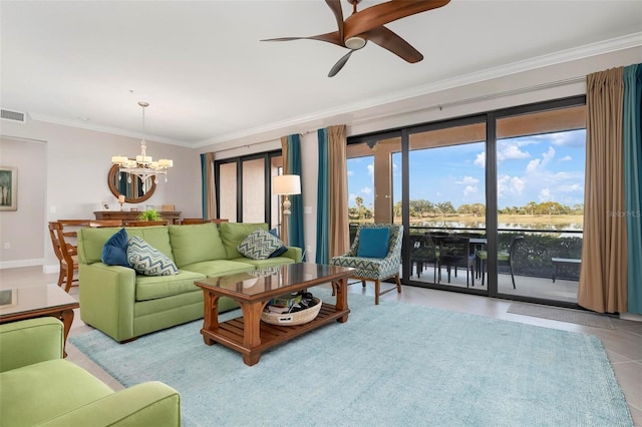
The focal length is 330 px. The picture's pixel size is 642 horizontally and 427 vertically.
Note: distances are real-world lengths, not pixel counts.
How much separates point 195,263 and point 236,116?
3137mm

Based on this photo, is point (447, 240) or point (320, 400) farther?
point (447, 240)

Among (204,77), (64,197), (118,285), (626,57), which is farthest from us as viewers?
(64,197)

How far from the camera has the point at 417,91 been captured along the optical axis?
4.47m

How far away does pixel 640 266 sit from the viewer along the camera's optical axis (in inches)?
119

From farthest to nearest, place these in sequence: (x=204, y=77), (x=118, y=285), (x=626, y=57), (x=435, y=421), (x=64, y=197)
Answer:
(x=64, y=197), (x=204, y=77), (x=626, y=57), (x=118, y=285), (x=435, y=421)

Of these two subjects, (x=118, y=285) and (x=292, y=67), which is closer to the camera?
(x=118, y=285)

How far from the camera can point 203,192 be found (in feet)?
24.8

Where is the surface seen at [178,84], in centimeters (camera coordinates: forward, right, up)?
(430, -189, 170)

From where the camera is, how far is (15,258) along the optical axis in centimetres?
661

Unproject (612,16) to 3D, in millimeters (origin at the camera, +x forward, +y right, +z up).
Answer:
(2850, 2548, 1724)

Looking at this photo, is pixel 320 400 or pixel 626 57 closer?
pixel 320 400

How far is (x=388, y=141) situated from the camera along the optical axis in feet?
16.3

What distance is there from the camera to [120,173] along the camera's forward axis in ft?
21.7

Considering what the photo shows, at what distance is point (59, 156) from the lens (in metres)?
5.86

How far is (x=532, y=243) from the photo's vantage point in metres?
3.91

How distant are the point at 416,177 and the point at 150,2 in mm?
3612

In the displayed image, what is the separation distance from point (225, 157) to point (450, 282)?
210 inches

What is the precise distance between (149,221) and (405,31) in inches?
174

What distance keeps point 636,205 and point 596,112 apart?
3.23ft

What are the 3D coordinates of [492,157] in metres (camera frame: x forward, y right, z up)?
(3.98, 2.09, 0.68)

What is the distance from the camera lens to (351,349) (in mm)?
2432

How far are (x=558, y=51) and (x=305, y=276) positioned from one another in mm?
3542
